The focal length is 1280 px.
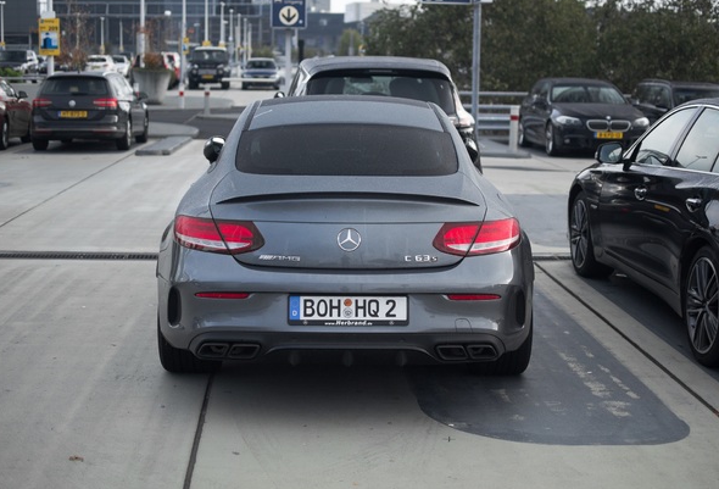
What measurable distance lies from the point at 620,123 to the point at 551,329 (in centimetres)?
1609

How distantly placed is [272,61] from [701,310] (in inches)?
2138

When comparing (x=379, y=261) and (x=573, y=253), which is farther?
(x=573, y=253)

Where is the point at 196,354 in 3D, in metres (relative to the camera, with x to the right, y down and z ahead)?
(-0.75, 0.50, 5.90)

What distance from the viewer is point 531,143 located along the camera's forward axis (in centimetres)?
2677

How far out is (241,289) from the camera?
566cm

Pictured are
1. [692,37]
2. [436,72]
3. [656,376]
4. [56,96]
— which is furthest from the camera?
[692,37]

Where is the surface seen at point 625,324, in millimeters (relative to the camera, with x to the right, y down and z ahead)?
(1680, 507, 8109)

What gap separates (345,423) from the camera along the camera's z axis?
5.76 m

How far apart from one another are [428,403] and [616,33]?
88.9 ft

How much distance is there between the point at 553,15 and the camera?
108ft

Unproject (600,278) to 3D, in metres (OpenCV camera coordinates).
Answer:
(1.84, 0.26, 9.82)

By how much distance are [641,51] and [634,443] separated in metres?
27.4

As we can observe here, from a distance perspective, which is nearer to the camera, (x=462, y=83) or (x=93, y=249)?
(x=93, y=249)

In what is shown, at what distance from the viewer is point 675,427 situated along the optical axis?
18.9 feet

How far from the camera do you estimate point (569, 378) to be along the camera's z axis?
6.63 metres

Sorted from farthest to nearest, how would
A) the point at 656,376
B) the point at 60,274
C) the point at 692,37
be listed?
1. the point at 692,37
2. the point at 60,274
3. the point at 656,376

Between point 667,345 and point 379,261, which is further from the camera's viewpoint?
point 667,345

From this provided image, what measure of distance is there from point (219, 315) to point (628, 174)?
12.3 ft

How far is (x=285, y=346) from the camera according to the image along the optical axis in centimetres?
569

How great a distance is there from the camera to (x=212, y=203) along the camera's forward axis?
5.88 meters

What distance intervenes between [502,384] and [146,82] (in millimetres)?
38685

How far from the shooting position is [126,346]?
7218 millimetres
